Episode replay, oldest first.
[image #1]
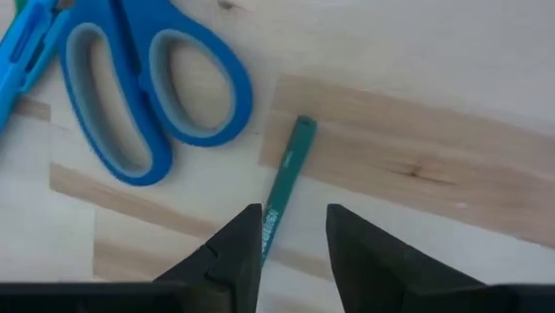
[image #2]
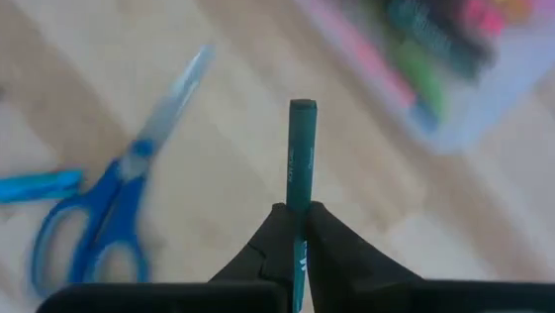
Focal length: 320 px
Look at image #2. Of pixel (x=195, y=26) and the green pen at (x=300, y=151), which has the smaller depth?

The green pen at (x=300, y=151)

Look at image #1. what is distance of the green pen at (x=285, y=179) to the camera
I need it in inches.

5.1 inches

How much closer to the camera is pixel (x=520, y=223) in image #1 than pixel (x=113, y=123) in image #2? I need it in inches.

3.2 inches

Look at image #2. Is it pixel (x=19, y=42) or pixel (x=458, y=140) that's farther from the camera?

Pixel (x=458, y=140)

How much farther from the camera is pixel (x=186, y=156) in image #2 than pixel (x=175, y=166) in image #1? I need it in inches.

2.8 inches

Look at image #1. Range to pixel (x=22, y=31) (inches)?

4.8 inches

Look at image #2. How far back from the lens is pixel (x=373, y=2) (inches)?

8.4 inches

